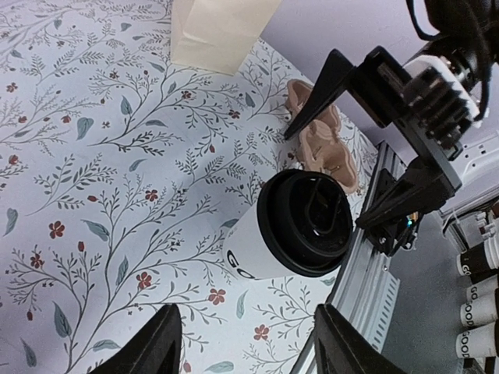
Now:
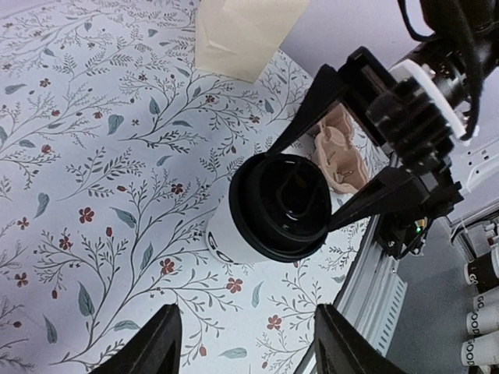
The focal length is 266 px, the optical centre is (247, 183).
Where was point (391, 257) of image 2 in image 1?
[383, 254]
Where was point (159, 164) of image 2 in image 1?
[132, 170]
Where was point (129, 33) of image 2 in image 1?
[100, 28]
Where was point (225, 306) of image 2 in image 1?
[208, 319]
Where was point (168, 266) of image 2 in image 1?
[145, 281]
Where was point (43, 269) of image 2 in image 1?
[16, 290]
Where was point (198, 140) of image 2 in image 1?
[173, 141]
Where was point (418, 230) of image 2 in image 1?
[409, 223]
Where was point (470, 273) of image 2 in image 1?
[463, 265]
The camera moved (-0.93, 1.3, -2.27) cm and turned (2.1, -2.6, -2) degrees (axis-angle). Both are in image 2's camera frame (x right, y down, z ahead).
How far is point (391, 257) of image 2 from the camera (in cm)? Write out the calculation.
In image 1: (383, 254)
Lens distortion: too large to triangulate
Depth by eye ≈ 40.3 cm
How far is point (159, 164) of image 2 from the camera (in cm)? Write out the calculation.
In image 1: (132, 170)
Lens distortion: too large to triangulate
Depth by eye ≈ 29.4 cm
